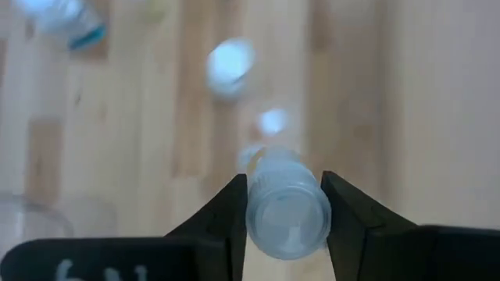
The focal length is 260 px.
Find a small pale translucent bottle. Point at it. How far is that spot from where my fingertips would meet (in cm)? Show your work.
Where the fingertips would meet: pixel (276, 185), depth ≈ 10.9 cm
Small pale translucent bottle: pixel (289, 210), depth ≈ 8.6 cm
Ahead = object depth − fingertip depth = 8.6 − 10.9 = -2.3 cm
Right of the fingertips ≈ 0.2 cm
Down from the fingertips ≈ 0.5 cm
Total distance = √(ahead² + right² + down²) = √((-2.3)² + 0.2² + 0.5²) = 2.4 cm
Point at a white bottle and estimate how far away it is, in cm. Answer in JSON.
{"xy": [66, 19], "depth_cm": 26.8}
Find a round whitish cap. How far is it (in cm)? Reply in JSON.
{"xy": [231, 58], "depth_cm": 26.2}
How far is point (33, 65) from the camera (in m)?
0.318
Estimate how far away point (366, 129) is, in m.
0.363
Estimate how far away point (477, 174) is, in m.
0.379
